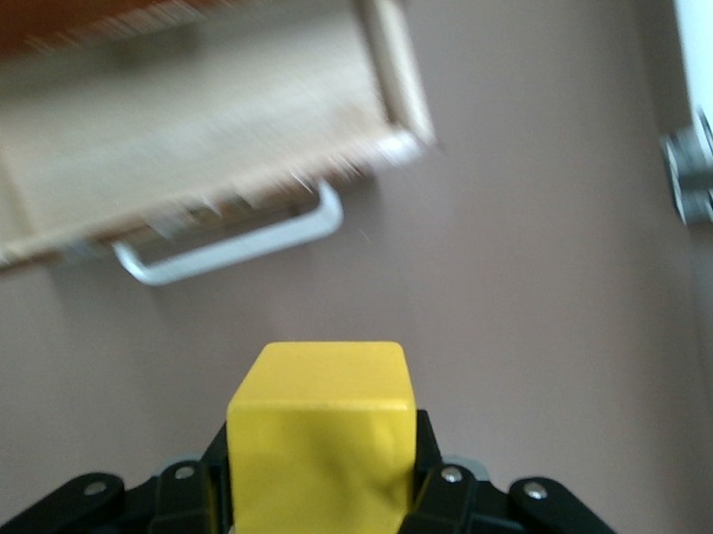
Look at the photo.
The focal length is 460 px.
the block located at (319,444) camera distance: 13 cm
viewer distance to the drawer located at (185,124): 37 cm
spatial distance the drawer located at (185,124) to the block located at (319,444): 32 cm
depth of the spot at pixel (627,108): 53 cm
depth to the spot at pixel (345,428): 13 cm
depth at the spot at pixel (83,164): 36 cm
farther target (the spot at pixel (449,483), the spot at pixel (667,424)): The spot at pixel (667,424)
